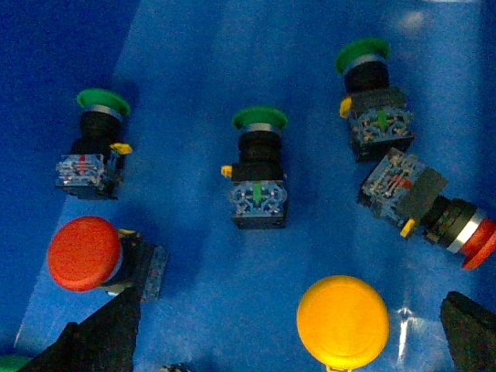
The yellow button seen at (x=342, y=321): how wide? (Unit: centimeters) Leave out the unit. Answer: 3.6
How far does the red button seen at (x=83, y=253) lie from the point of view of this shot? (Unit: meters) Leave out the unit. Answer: 0.173
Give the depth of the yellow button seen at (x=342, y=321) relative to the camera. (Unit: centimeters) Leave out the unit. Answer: 14.2
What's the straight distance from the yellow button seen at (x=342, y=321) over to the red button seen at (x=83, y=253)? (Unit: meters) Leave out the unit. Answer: 0.122
